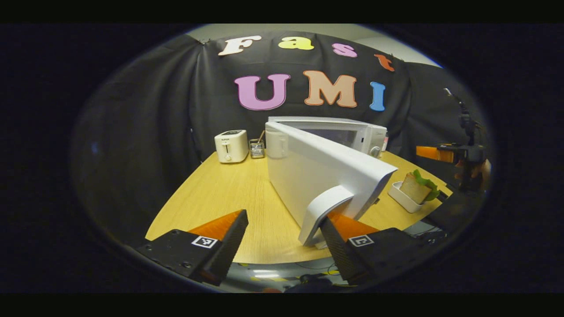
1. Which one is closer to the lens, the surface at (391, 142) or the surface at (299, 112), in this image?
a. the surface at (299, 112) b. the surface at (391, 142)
a.
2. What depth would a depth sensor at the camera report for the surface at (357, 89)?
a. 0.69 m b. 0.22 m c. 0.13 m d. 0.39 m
a.
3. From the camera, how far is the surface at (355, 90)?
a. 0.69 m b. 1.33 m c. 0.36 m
a.
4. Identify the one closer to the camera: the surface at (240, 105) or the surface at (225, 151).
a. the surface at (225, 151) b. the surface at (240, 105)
a.
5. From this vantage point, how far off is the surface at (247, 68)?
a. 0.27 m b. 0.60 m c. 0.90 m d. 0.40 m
b.
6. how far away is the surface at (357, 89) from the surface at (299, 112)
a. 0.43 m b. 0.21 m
a.
